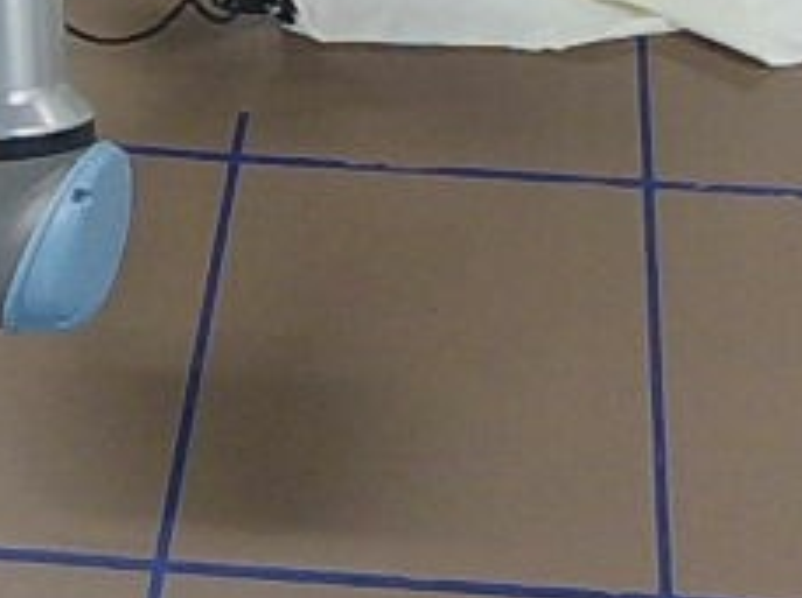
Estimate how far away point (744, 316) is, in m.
1.16
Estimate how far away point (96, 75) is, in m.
1.32
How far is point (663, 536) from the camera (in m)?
1.04
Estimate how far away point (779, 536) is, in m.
1.04
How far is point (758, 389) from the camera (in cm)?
111.4
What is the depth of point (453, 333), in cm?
114.7
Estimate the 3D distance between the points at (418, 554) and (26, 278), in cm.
44.3
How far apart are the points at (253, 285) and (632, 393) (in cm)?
35.0
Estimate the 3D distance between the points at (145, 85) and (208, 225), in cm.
18.3
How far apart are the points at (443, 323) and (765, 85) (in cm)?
43.4
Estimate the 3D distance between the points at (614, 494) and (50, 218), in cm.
54.8
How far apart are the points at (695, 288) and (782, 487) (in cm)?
19.9
